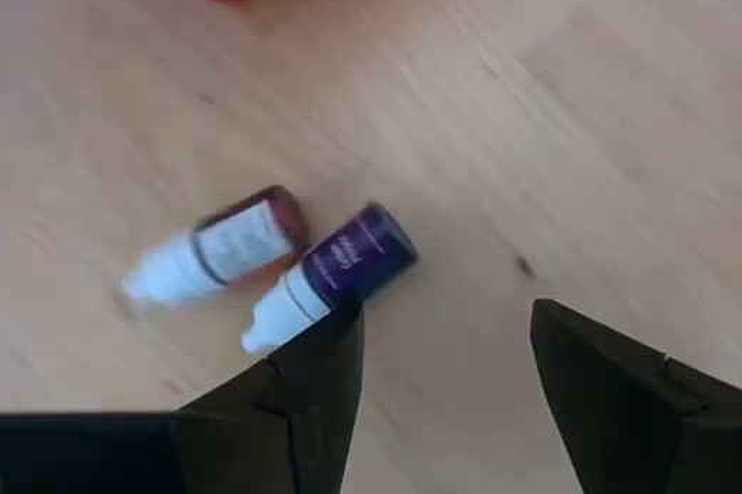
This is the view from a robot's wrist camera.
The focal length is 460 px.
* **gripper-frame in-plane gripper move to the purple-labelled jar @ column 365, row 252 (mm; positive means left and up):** [+19, +14]
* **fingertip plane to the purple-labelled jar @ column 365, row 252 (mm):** 7
